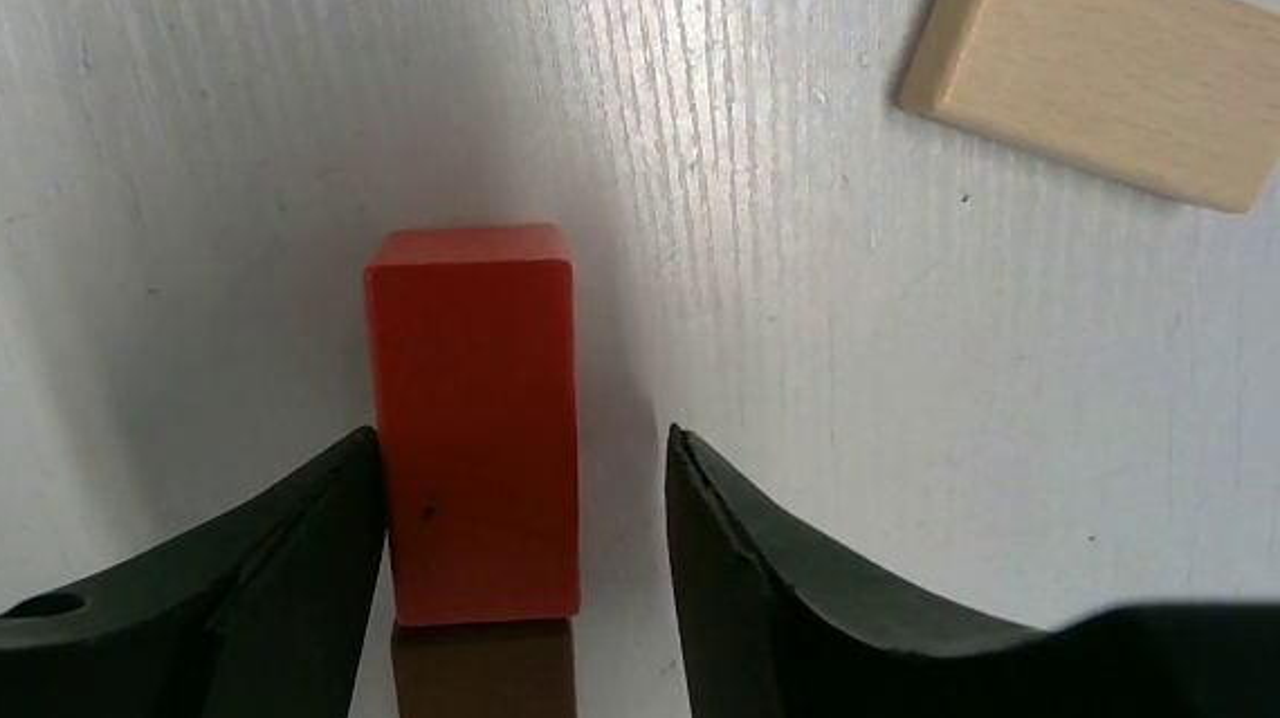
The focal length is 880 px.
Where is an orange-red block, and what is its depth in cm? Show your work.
Position in the image: (468, 304)
Edge pixels: (379, 429), (576, 421)
Size in pixels = √((576 − 379)² + (429 − 421)²) = 197 px
Actual size ≈ 2.9 cm
Depth = focal length × actual size ÷ size in pixels = 880 × 2.9 ÷ 197 = 13.0 cm
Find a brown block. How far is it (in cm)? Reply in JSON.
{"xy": [483, 689], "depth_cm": 14.5}
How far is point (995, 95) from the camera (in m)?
0.14
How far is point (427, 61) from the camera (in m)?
0.14
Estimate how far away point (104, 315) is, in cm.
15.2
